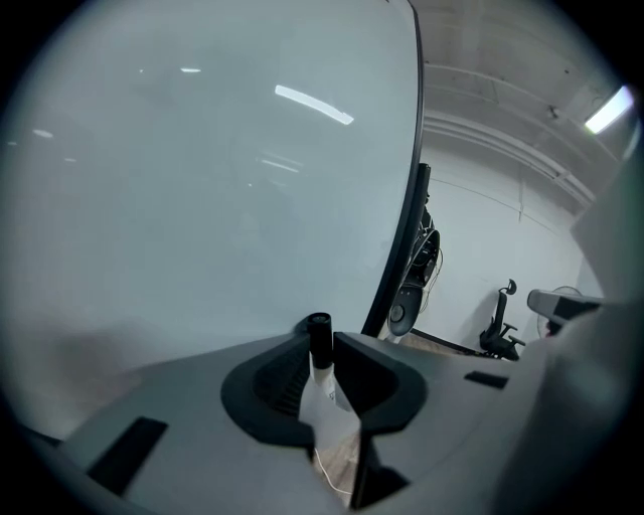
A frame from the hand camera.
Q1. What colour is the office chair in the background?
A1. Black

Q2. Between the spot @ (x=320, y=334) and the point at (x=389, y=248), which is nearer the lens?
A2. Comparing the point at (x=389, y=248) with the spot @ (x=320, y=334), the nearer to the camera is the spot @ (x=320, y=334).

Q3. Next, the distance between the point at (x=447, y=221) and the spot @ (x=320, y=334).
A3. From the point at (x=447, y=221) to the spot @ (x=320, y=334) it is 251.8 centimetres.

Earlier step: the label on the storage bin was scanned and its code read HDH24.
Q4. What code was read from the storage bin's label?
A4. HDH24

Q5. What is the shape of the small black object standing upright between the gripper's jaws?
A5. It is roughly cylindrical.

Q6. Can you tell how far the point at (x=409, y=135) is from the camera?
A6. The camera's distance to the point at (x=409, y=135) comes out to 13.1 centimetres.

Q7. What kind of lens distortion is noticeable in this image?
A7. The view has strong fisheye distortion, with curved edges and dark corners.

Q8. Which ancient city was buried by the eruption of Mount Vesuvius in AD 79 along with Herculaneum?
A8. Pompeii

